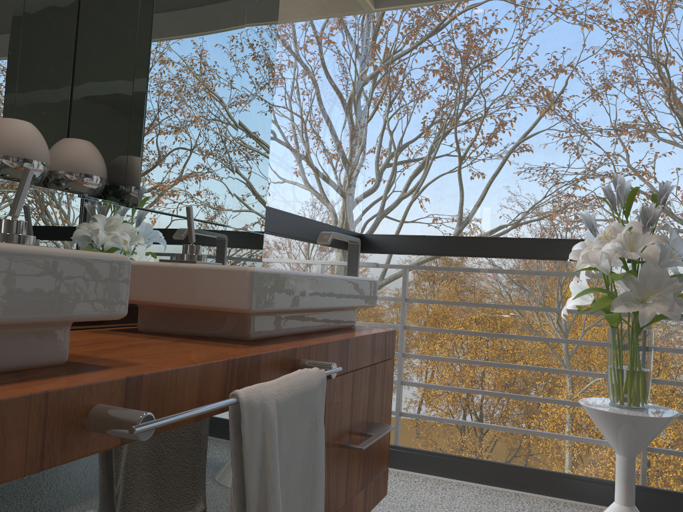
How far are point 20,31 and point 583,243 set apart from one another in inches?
70.2

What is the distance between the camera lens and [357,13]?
7.52 meters

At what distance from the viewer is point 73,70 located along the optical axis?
1472mm

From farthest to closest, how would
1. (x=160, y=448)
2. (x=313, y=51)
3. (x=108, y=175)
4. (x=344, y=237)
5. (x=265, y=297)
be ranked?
1. (x=313, y=51)
2. (x=344, y=237)
3. (x=108, y=175)
4. (x=265, y=297)
5. (x=160, y=448)

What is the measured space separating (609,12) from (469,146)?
9.62m

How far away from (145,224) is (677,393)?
34.2 metres

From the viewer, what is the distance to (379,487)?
166 cm

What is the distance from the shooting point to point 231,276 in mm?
1112

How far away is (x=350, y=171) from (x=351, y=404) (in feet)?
39.6

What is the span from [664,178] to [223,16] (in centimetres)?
350

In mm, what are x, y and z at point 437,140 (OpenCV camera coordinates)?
(2669, -3062, 16491)

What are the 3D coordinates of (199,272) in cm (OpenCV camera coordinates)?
(-27, 4, 114)

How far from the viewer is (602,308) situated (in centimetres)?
186

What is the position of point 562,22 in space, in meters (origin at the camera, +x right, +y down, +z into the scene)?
(1.79, -1.84, 4.78)

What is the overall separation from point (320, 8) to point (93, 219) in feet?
21.4

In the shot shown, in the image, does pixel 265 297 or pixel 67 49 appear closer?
pixel 265 297

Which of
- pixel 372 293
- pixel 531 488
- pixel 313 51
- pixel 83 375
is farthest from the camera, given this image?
pixel 313 51

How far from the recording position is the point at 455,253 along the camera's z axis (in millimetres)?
2690

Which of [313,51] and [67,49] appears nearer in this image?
[67,49]

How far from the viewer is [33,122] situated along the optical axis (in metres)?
1.37

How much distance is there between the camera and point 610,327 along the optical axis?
2.00 metres

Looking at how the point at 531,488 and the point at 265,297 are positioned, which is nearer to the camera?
the point at 265,297

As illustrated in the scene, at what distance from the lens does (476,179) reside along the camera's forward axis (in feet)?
16.1
